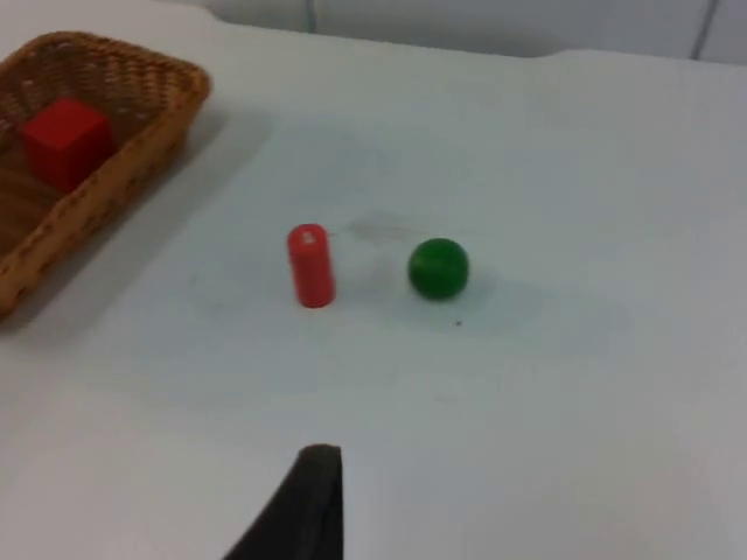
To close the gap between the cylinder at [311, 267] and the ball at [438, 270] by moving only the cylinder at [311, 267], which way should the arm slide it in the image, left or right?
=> right
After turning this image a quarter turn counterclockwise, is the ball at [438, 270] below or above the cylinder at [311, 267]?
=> above
